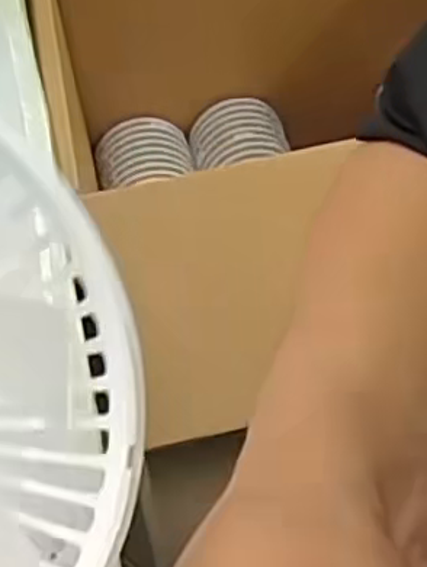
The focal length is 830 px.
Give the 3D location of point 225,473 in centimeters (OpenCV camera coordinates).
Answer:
(0.8, 11.7, 50.2)

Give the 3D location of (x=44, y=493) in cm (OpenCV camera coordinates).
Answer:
(-3.2, 4.0, 15.6)

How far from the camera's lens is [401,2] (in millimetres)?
929

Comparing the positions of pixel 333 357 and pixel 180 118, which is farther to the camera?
pixel 180 118

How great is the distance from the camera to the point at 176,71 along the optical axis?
0.939 metres

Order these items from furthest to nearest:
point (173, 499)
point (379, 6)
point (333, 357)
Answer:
point (379, 6) > point (173, 499) > point (333, 357)

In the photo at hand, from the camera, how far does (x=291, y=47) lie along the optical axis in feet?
3.099

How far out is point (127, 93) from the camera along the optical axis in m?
0.945

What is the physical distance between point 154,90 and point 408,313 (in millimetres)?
736

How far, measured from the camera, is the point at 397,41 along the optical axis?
962 mm

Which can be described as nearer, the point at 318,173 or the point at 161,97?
the point at 318,173

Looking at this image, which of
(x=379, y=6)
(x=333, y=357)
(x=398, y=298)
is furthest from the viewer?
(x=379, y=6)

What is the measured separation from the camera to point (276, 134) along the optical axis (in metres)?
0.995

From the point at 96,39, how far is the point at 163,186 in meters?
0.420

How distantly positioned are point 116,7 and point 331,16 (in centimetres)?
23.4

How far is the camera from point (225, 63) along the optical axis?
0.946 metres

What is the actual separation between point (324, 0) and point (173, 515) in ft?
2.020

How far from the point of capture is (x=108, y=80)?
0.928 m

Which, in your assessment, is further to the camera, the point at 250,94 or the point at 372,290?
the point at 250,94

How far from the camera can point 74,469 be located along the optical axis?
6.22 inches

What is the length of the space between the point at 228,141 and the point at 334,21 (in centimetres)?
17.2

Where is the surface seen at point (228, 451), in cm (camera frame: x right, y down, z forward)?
(0.9, 10.3, 49.9)

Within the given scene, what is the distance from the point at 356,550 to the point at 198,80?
33.51 inches
